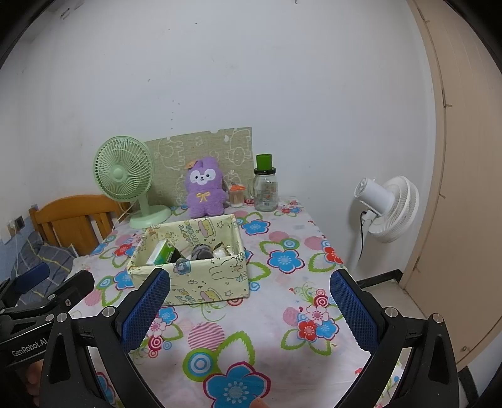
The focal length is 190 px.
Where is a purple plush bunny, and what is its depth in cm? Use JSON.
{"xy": [206, 197], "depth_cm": 63.0}
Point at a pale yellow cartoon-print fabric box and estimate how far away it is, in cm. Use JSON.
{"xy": [204, 281], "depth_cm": 28.7}
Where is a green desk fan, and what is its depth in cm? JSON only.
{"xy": [122, 166], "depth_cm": 47.3}
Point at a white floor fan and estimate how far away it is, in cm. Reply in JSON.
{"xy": [391, 203], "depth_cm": 60.3}
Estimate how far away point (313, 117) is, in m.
0.665
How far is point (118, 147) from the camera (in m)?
0.454
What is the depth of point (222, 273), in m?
0.287
